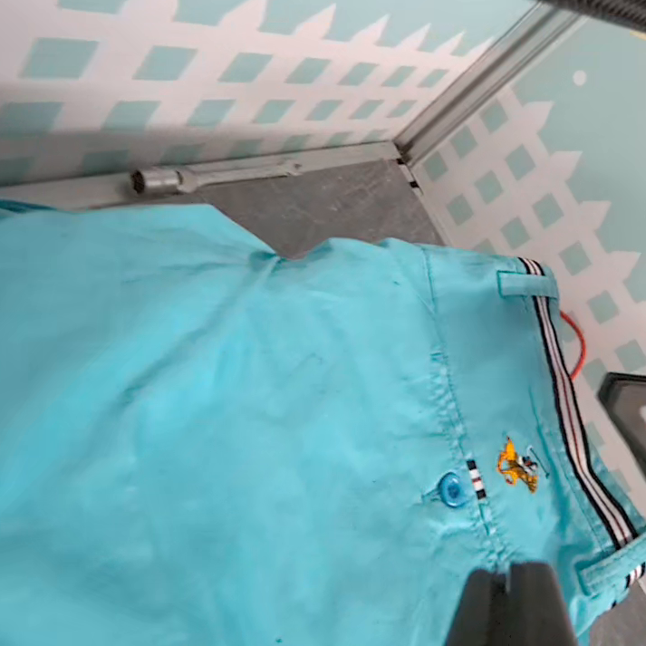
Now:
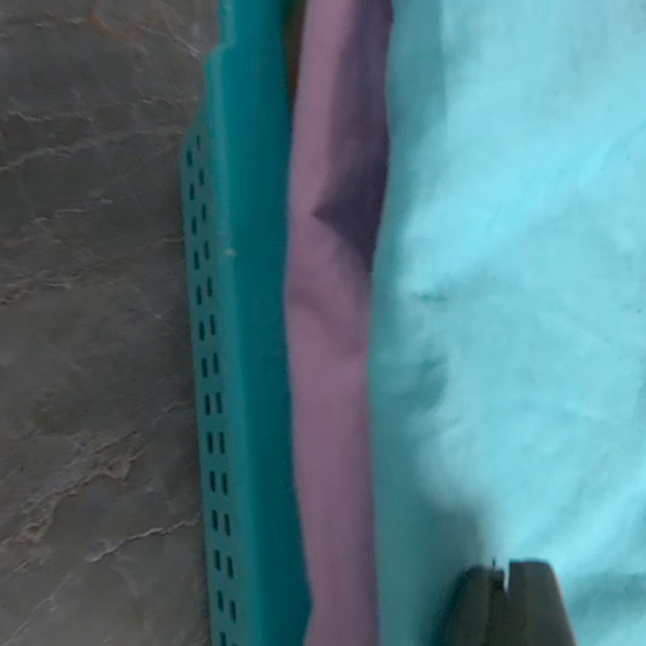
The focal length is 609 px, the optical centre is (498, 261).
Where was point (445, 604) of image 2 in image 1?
moved
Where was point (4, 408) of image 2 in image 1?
out of view
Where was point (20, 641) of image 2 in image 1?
out of view
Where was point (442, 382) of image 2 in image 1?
out of view
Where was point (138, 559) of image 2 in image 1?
out of view
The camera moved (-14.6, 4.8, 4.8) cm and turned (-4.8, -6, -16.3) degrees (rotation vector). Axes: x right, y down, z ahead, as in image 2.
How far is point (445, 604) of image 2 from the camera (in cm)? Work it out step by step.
Same point in image 1: it moved, so can't triangulate
Depth by eye ≈ 8.3 cm
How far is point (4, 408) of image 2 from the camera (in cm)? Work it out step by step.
Same point in image 1: out of view, so can't triangulate
Depth by eye ≈ 16.6 cm
